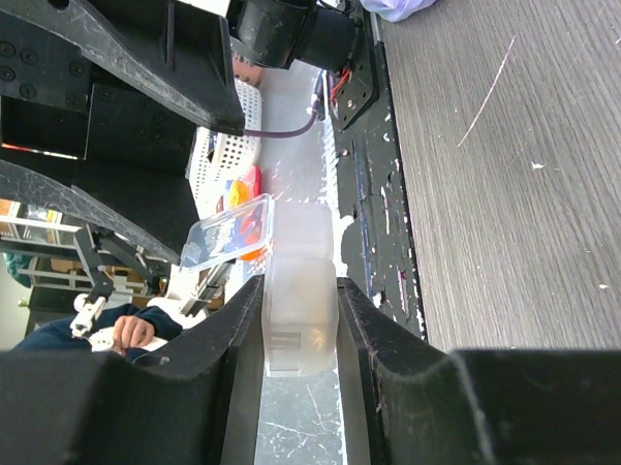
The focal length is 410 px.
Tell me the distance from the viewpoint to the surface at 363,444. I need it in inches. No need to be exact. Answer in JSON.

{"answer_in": 3}

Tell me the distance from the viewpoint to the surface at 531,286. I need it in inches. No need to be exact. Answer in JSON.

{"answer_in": 9}

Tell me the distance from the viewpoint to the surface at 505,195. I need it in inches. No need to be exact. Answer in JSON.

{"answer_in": 10}

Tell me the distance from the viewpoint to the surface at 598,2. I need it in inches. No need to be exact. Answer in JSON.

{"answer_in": 9}

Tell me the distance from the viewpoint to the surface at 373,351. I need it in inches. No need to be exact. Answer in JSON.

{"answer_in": 3}

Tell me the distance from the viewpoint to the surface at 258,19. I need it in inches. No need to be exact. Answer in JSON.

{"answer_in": 16}

